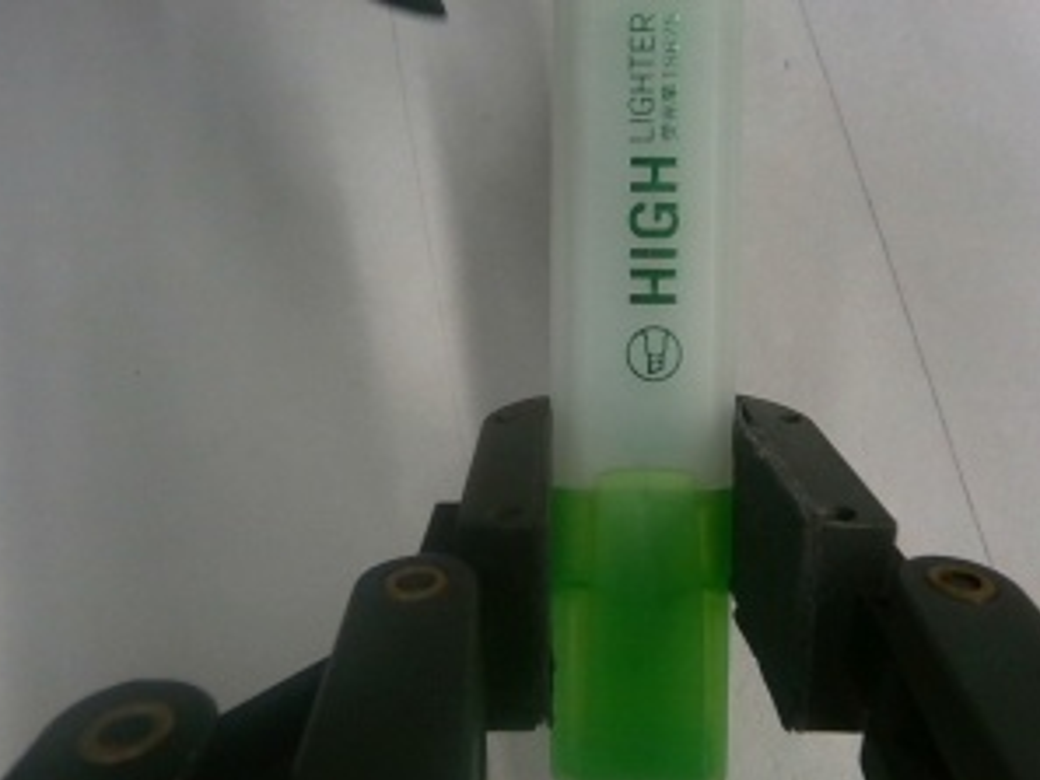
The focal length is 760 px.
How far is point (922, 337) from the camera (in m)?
0.153
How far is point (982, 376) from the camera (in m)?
0.152
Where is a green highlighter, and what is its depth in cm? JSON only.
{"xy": [642, 54], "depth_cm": 7.9}
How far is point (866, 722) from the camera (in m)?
0.073
